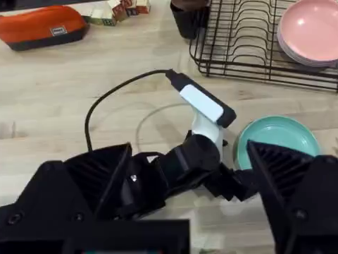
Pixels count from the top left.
1. Is the rack at pixel (253, 42) at less than 34 inches from the camera?
A. No
B. Yes
B. Yes
2. What's the camera-distance offset of the surface at (280, 111) beyond the surface at (208, 99)?
A. 26.3 inches
B. 8.7 inches
C. 15.1 inches
B. 8.7 inches
3. How far away does the surface at (109, 145) sit from the point where this was shot?
A. 24.6 inches
B. 15.7 inches
A. 24.6 inches
4. Looking at this photo, what's the depth of the surface at (55, 72)?
A. 28.1 inches
B. 13.8 inches
C. 3.3 inches
D. 6.7 inches
A. 28.1 inches
5. Can you tell how far the surface at (74, 95) is from the camera?
A. 16.3 inches
B. 26.8 inches
B. 26.8 inches
6. Less than 10 inches from the camera: is that where the surface at (176, 28) is?
A. Yes
B. No
B. No
7. distance the rack at pixel (253, 42) and the surface at (74, 95)
A. 19.1 inches
B. 11.5 inches
C. 31.8 inches
A. 19.1 inches
